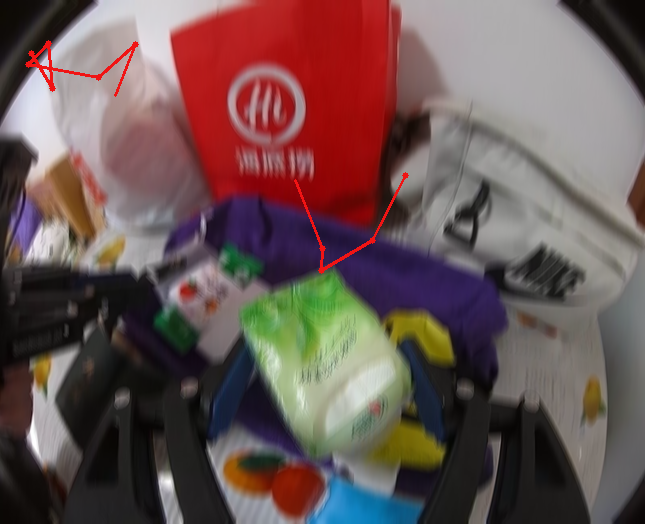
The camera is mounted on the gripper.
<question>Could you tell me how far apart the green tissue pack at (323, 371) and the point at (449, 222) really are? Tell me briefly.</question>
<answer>~18.4 centimetres</answer>
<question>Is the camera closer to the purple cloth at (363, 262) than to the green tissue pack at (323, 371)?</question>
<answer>no</answer>
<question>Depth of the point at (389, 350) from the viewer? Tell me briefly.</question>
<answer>Its depth is about 9.5 centimetres.</answer>
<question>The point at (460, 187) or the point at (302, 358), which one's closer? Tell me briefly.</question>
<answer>That would be the point at (302, 358).</answer>
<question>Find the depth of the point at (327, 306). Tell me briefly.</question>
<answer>Close to 10.9 centimetres.</answer>
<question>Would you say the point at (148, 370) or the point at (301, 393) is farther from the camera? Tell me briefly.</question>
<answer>It's the point at (148, 370).</answer>
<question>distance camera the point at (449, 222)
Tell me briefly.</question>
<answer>Estimated at 20.6 centimetres.</answer>
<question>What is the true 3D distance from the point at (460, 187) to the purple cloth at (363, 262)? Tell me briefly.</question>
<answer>That's roughly 12.7 centimetres.</answer>
